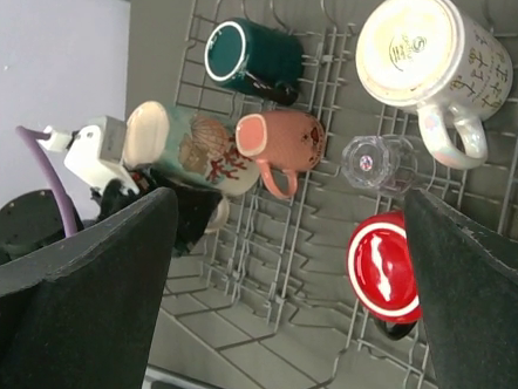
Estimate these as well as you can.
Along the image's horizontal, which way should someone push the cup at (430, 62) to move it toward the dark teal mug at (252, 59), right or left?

left

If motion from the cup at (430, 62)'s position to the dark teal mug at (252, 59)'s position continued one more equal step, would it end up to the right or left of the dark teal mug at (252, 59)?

left

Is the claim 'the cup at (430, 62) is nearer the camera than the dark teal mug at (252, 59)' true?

yes

